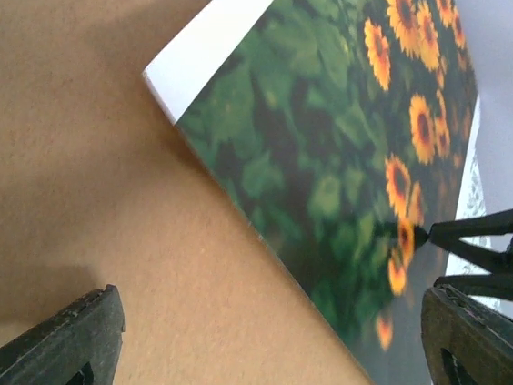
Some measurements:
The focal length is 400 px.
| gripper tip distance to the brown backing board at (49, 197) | 2.3 in |
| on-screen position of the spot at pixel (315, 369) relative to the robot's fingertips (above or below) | below |
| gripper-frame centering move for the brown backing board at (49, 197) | left by 2.0 in and up by 1.1 in |
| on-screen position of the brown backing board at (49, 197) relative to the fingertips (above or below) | above |
